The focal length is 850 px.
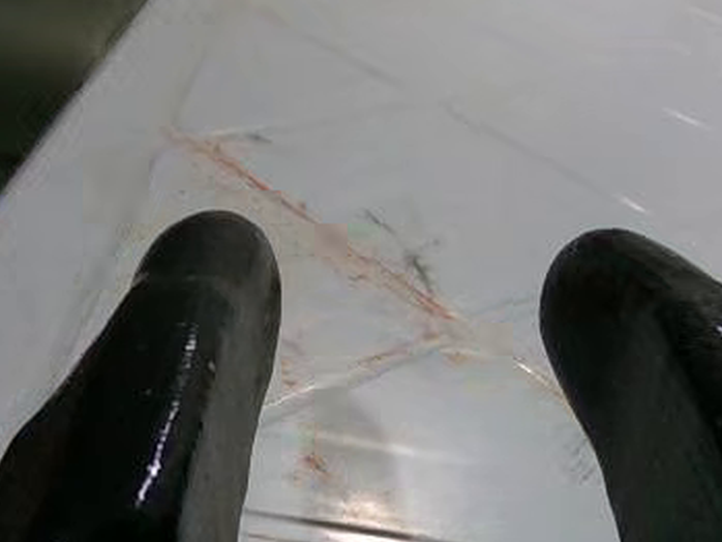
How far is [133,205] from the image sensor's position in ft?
0.785

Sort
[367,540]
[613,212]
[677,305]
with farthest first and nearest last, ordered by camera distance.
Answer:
[613,212] > [367,540] > [677,305]

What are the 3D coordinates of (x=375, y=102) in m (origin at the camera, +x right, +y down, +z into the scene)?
(0.006, -0.068, 0.332)

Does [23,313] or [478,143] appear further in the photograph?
[478,143]

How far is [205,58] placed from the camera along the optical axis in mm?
333

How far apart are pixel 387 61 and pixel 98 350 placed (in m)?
0.320

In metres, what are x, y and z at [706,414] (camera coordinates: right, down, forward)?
(0.028, 0.011, 0.069)

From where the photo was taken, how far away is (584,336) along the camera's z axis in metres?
0.096

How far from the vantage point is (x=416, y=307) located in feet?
0.756

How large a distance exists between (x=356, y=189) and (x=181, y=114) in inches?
2.73

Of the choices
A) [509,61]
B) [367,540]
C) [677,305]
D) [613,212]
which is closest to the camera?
[677,305]

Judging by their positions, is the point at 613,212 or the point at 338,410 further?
the point at 613,212

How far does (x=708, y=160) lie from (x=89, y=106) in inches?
10.00

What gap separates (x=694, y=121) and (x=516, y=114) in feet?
0.337

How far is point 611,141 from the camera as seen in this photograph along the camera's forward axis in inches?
13.82

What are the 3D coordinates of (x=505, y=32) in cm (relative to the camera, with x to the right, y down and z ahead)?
(7.9, -13.0, 44.5)

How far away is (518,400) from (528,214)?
0.306 ft

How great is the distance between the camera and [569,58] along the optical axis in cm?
43.2

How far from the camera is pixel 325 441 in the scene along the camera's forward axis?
0.186m

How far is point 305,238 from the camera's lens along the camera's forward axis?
24.5 centimetres

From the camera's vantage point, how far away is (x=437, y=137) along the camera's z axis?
1.046 feet

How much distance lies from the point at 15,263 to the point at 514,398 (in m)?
0.128
